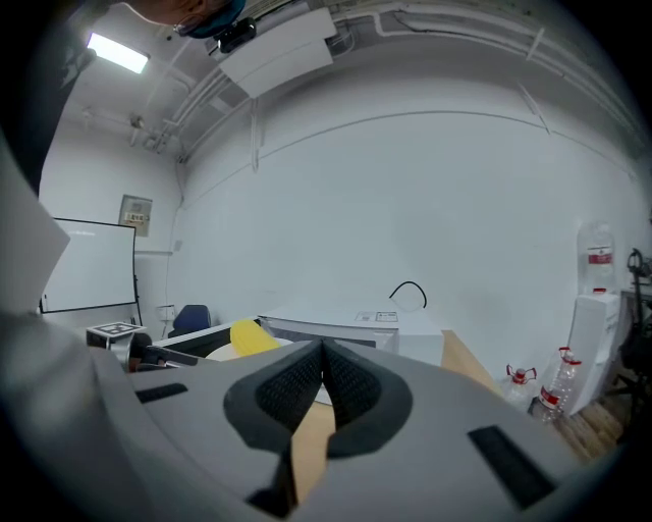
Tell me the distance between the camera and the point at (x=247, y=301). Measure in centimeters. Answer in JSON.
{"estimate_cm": 113}
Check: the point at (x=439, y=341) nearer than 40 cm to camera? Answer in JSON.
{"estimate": true}
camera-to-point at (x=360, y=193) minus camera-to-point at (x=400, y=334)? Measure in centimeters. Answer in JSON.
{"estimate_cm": 60}
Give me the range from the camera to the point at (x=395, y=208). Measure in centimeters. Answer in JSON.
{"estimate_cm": 76}
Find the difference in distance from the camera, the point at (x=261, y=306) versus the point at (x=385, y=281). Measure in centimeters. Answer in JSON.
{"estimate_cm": 30}
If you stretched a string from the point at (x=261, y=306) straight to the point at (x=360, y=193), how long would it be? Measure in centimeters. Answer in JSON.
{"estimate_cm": 102}
